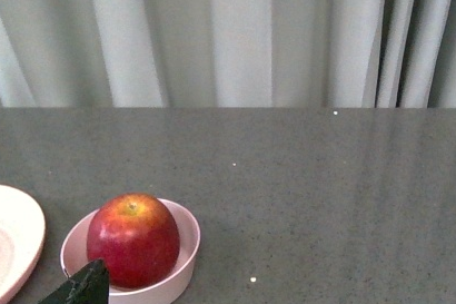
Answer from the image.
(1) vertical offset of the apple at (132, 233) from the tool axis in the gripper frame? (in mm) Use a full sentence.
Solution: The up/down offset of the apple at (132, 233) from the tool axis, in the tool frame, is 146 millimetres down.
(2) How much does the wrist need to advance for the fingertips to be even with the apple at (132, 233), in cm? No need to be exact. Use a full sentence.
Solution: Projected onto the approach axis, the distance from the fingertips to the apple at (132, 233) comes to 20 centimetres.
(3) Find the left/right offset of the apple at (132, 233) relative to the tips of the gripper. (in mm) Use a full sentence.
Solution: To be in line with the apple at (132, 233), the fingertips should slide 105 millimetres left.
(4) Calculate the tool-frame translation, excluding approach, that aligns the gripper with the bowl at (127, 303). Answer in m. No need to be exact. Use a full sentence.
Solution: To line the gripper up with the bowl at (127, 303) in its own frame, it should move 0.11 metres left and 0.20 metres down.
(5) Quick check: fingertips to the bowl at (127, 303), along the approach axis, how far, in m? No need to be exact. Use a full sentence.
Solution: The bowl at (127, 303) lies ahead of the gripper tips, along the gripper axis, by 0.18 metres.
